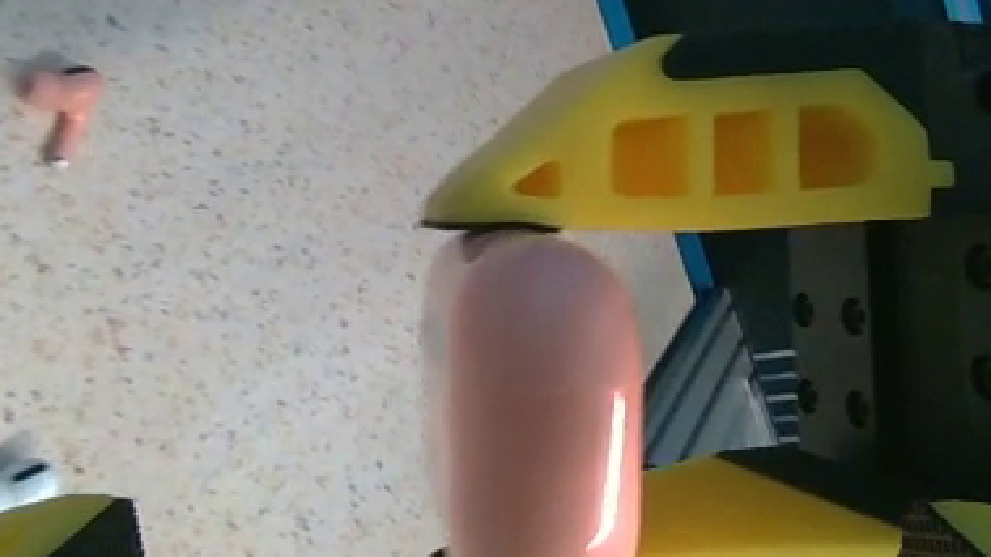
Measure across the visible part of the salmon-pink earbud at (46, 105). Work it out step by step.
Real span: about 1.9 cm
Opposite edges: (22, 94), (84, 122)
Span in the image = sqrt((84 - 22)^2 + (122 - 94)^2) = 68 px
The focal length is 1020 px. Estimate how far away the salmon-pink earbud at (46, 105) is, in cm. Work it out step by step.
Depth = focal length * real span / span in the image = 1020 * 1.9 / 68 = 28.5 cm
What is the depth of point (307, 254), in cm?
39.1
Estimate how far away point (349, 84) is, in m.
0.43
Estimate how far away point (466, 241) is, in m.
0.14
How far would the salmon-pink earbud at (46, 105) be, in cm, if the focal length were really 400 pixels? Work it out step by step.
Depth = focal length * real span / span in the image = 400 * 1.9 / 68 = 11.2 cm
